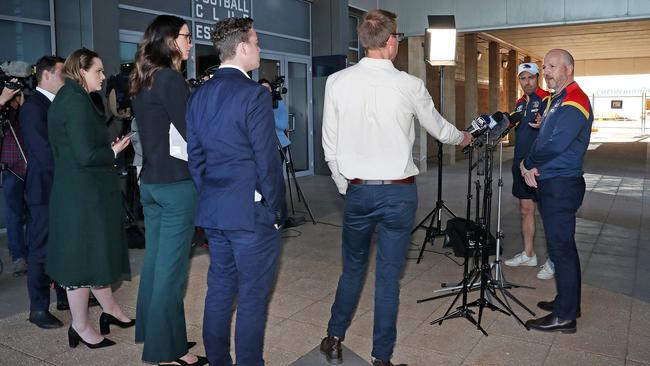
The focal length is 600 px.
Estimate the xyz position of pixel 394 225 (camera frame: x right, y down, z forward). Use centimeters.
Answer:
(32, 20, 282)

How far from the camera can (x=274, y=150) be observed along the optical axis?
2.49 m

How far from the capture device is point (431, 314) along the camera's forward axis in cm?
392

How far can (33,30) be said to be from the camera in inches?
269

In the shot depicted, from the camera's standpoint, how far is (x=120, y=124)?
7473 mm

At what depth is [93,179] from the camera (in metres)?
3.13

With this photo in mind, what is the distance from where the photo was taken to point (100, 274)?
3197 millimetres

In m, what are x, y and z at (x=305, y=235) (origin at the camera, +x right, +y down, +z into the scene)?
(-0.21, 0.55, 6.36)

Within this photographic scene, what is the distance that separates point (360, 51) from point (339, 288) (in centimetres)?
1001

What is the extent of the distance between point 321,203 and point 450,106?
669 centimetres

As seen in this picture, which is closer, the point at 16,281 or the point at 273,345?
the point at 273,345

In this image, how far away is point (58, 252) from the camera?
3182 millimetres

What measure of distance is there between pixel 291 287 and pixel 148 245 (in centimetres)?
164

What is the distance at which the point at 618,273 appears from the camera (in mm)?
4910

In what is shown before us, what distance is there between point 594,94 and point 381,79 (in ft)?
102

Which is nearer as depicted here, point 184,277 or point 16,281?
point 184,277

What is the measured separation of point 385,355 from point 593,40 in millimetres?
19127

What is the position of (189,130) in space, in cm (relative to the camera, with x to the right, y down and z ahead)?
(-58, -23, 260)

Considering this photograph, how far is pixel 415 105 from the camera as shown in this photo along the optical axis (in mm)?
2824

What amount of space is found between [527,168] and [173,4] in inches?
254

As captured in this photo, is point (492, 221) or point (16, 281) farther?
point (492, 221)

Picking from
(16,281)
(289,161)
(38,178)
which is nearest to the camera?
(38,178)

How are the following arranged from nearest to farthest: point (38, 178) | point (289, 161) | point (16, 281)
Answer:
point (38, 178) < point (16, 281) < point (289, 161)
